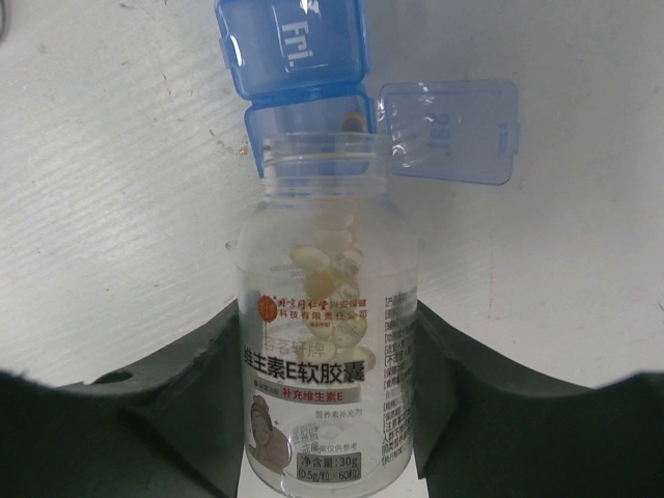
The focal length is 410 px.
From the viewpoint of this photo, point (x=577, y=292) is 18cm away.
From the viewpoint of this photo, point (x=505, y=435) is 6cm away.
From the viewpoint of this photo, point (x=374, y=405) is 10cm away.
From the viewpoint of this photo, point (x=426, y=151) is 12cm away.
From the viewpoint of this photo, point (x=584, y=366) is 20cm away.
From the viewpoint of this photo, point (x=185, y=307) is 19cm away.
